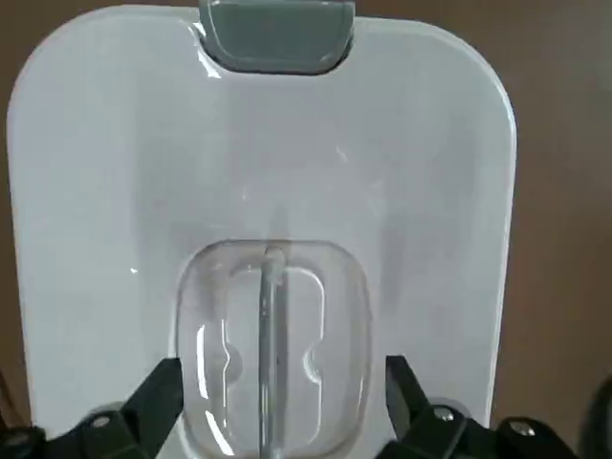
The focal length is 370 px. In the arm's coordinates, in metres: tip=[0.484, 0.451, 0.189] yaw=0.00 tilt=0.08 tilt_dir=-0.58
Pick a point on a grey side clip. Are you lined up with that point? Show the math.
Grey side clip: at (300, 37)
Spot straight below the gripper: (286, 336)
Gap right in the picture ≈ 0.009 m
Gap up in the picture ≈ 0.134 m
Picture right, in the arm's axes = (cos(yaw), sin(yaw)) = (cos(0.00), sin(0.00)) = (1.000, 0.000)
Picture up, in the arm's axes = (-sin(yaw), cos(yaw)) = (0.000, 1.000)
Move = gap right × picture right + gap up × picture up = 0.009 × (1.000, 0.000) + 0.134 × (0.000, 1.000) = (0.009, 0.134) m
New position = tip + move = (0.484, 0.451) + (0.009, 0.134) = (0.493, 0.585) m
Distance to move = √(0.009² + 0.134²) = 0.134 m
Lined up (within 0.02 m)? 0.134 ≥ 0.02, so no
